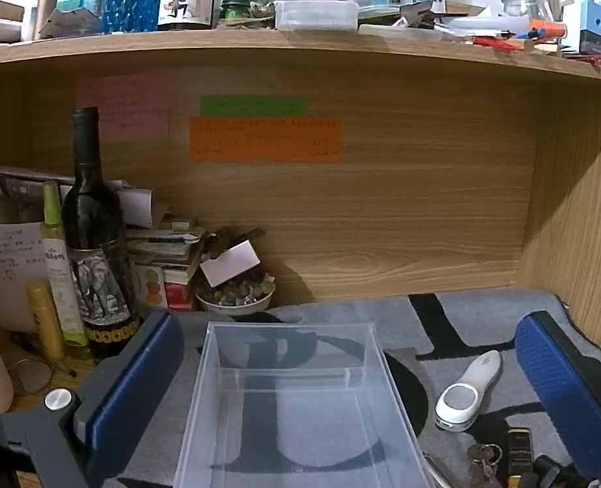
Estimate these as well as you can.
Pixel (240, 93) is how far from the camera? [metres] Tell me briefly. That's 0.507 meters.
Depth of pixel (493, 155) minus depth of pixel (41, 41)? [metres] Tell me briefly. Close to 0.283 meters.
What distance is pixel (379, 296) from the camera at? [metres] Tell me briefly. The camera is 0.625 meters from pixel (379, 296).
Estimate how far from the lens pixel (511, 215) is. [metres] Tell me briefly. It's about 0.590 meters away.
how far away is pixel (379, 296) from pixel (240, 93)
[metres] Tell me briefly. 0.372 meters or so.
